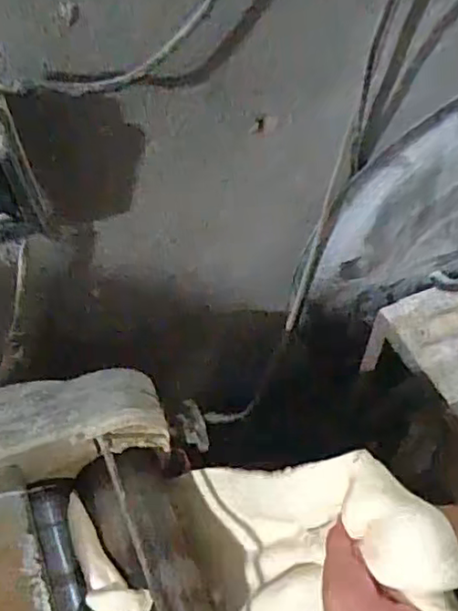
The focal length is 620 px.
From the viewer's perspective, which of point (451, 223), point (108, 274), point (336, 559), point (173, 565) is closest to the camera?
point (336, 559)

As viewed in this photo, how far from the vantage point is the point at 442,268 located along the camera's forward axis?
34.21 inches

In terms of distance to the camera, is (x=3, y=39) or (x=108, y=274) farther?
(x=108, y=274)

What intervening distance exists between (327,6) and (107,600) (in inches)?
22.34

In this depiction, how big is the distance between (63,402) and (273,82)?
1.204ft

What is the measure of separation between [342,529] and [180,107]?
0.396 metres

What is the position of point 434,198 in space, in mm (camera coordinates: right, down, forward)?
(238, -119, 794)

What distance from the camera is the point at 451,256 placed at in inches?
33.99

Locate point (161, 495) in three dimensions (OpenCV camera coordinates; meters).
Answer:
(-0.072, 0.205, 0.642)

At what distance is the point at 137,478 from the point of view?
0.624 metres

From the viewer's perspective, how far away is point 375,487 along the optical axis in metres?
0.471

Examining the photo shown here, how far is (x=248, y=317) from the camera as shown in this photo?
0.874m

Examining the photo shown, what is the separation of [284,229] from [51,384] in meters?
0.333

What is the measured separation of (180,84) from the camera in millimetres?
574

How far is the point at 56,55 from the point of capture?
504mm

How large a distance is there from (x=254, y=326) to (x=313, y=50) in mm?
370

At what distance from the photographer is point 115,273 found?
28.37 inches

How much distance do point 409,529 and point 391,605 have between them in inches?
2.23

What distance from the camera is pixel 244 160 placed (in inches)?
26.91

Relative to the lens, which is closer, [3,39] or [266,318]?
[3,39]

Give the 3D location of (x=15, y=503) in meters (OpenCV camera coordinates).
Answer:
(-0.229, 0.213, 0.625)

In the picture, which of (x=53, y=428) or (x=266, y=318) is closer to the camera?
(x=53, y=428)

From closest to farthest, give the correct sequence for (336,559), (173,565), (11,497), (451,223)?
1. (336,559)
2. (173,565)
3. (11,497)
4. (451,223)
